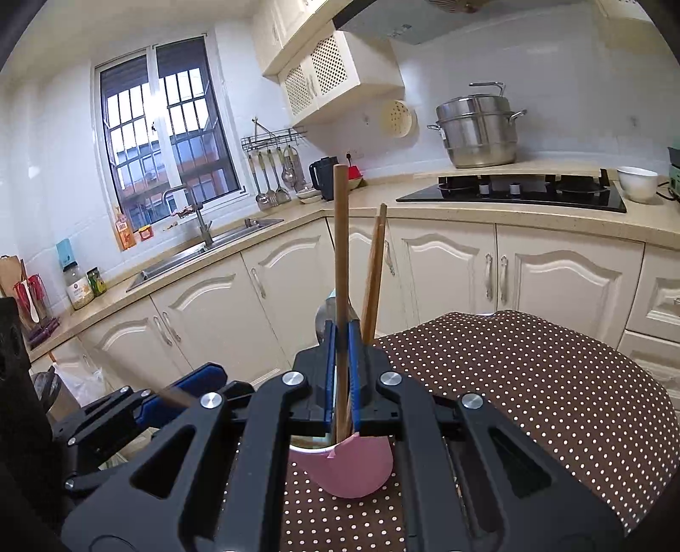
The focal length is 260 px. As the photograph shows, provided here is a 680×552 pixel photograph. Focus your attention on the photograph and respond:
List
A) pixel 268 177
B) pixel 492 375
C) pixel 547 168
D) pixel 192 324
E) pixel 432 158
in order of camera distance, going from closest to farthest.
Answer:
pixel 492 375 < pixel 547 168 < pixel 192 324 < pixel 432 158 < pixel 268 177

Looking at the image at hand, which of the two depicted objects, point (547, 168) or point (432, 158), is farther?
point (432, 158)

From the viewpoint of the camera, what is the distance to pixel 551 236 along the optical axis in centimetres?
44.7

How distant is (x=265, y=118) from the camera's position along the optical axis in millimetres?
1450

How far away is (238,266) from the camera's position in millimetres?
996

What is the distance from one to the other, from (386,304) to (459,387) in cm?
85.1

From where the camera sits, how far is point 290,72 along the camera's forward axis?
1.29 metres

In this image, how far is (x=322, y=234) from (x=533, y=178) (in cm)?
90.7

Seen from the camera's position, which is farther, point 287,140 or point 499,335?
point 287,140

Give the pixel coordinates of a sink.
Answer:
(204, 250)

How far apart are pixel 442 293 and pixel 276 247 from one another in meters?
0.69

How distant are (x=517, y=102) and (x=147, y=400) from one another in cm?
124.7

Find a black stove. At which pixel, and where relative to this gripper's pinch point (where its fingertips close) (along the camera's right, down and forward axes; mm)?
[514, 192], offset (457, -218, 442)

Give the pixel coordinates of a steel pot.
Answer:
[478,127]

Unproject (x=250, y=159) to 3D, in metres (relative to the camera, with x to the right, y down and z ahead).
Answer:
(-0.573, -0.630, 1.454)

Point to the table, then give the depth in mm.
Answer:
(531, 382), 215 mm

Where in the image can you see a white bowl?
(638, 182)

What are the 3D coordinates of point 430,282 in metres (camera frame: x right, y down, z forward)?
(0.291, 0.072, 0.839)

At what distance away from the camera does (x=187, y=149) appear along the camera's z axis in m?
1.30

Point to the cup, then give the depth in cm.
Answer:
[353,471], 13.9 cm

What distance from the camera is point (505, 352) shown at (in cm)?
27.4

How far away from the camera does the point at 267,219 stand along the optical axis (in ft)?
4.37

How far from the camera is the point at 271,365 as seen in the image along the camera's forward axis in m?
1.15
